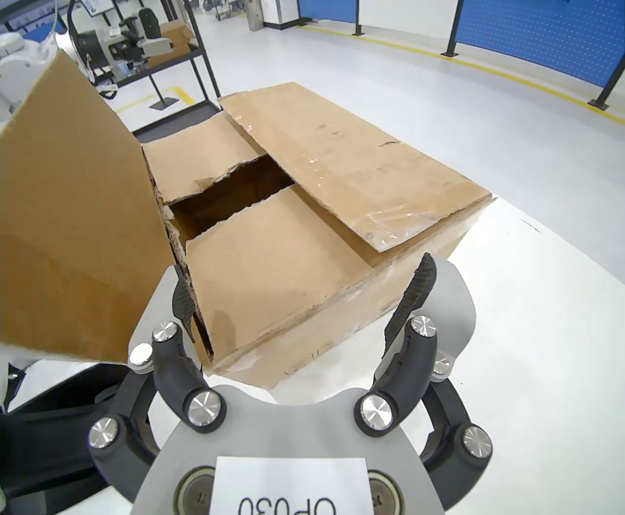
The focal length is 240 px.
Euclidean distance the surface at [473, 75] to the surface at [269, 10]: 3.40 m
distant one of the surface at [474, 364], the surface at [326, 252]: The surface at [474, 364]
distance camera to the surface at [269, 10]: 3.46 m
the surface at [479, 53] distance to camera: 2.03 m
